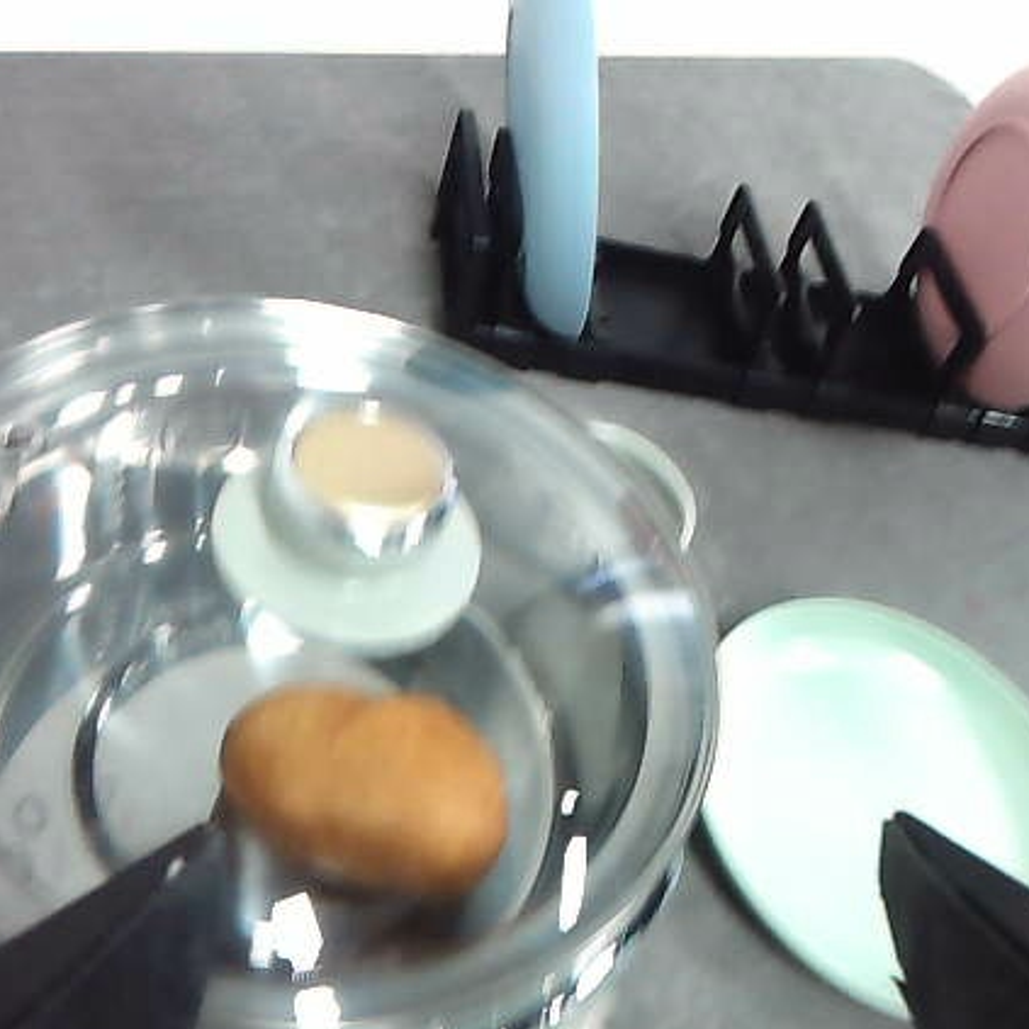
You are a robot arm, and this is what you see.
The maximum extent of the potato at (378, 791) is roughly 86 mm.
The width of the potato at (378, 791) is 58 mm.
